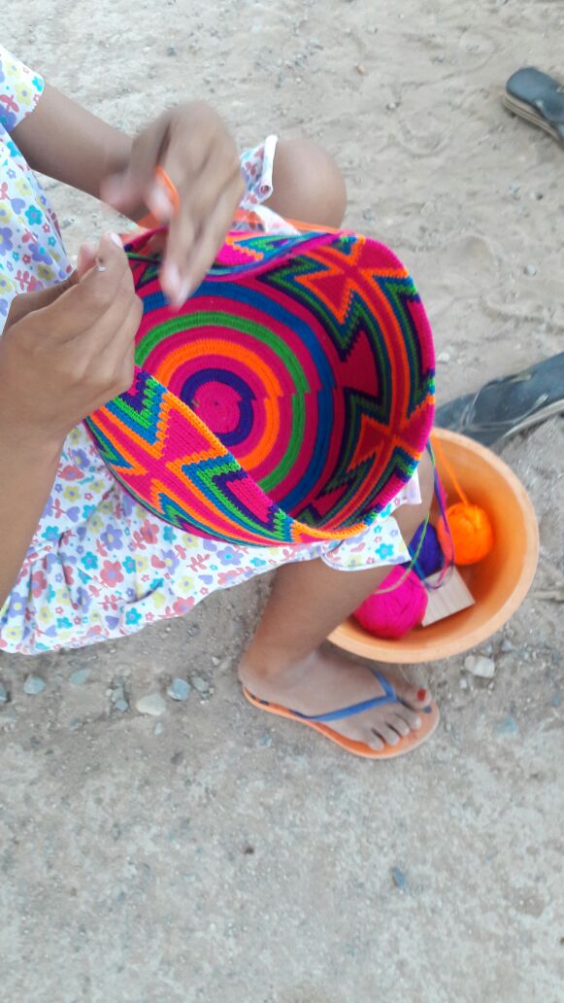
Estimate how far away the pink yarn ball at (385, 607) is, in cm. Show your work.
Edge pixels: (415, 572), (363, 630)
Real span ≈ 11.7 cm
Span in the image = √((415 − 363)² + (630 − 572)²) = 78 px
Focal length ≈ 790 px
Distance from the camera = focal length × real span ÷ span in the image = 790 × 11.7 ÷ 78 = 118.5 cm
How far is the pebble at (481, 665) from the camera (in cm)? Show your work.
Edge pixels: (464, 667), (495, 667)
Real span ≈ 5.0 cm
Span in the image = 495 − 464 = 31 px
Distance from the camera = focal length × real span ÷ span in the image = 790 × 5.0 ÷ 31 = 127.4 cm
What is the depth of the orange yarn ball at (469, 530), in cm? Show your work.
Edge pixels: (465, 502), (465, 566)
Real span ≈ 10.1 cm
Span in the image = 566 − 502 = 64 px
Distance from the camera = focal length × real span ÷ span in the image = 790 × 10.1 ÷ 64 = 124.7 cm
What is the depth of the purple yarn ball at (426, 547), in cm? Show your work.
Edge pixels: (420, 526), (434, 574)
Real span ≈ 7.9 cm
Span in the image = √((434 − 420)² + (574 − 526)²) = 50 px
Distance from the camera = focal length × real span ÷ span in the image = 790 × 7.9 ÷ 50 = 124.8 cm
